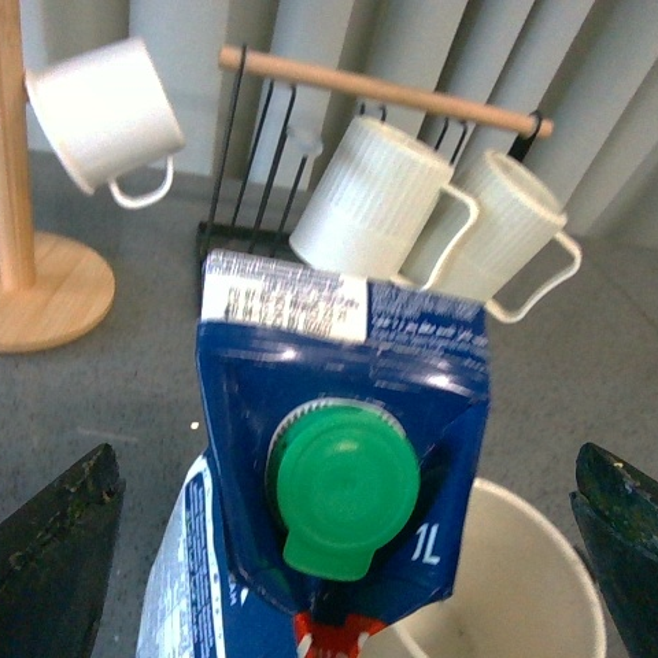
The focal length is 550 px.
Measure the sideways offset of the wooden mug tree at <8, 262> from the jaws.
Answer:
Left by 191 millimetres.
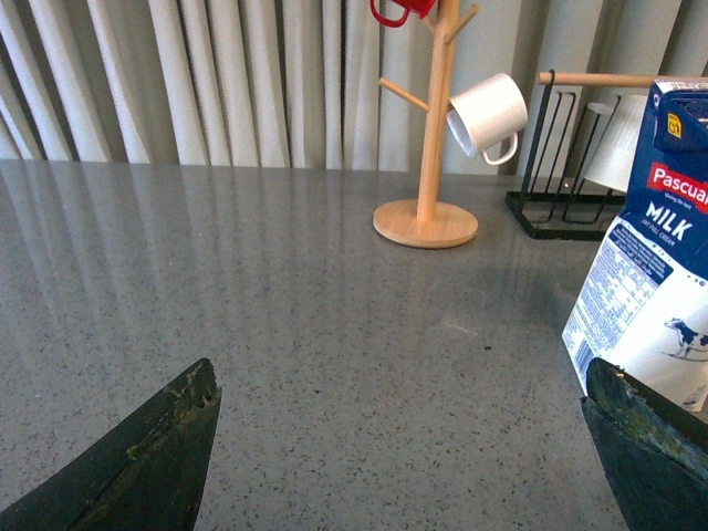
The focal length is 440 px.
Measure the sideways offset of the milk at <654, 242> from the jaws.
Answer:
Right by 172 millimetres.
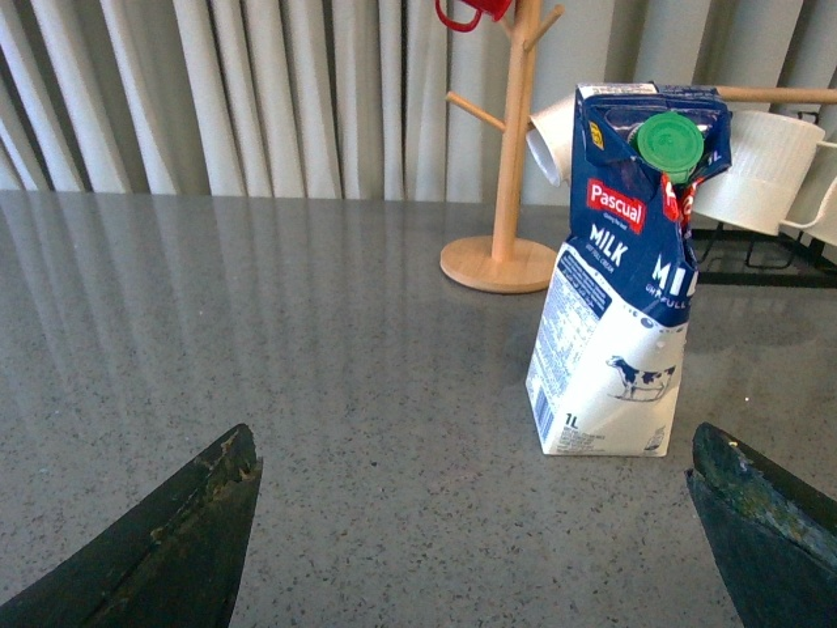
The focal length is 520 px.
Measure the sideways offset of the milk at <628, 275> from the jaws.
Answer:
Right by 92 millimetres.
